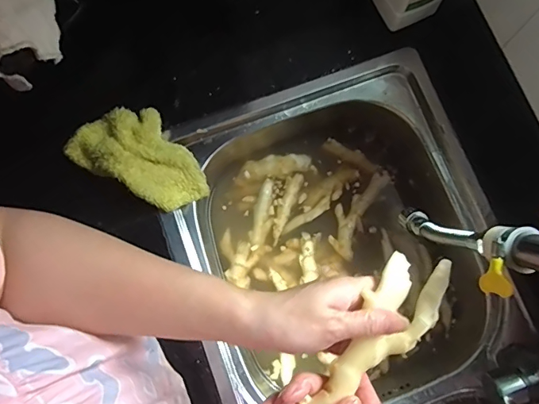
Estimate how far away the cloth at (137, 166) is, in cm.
58.2
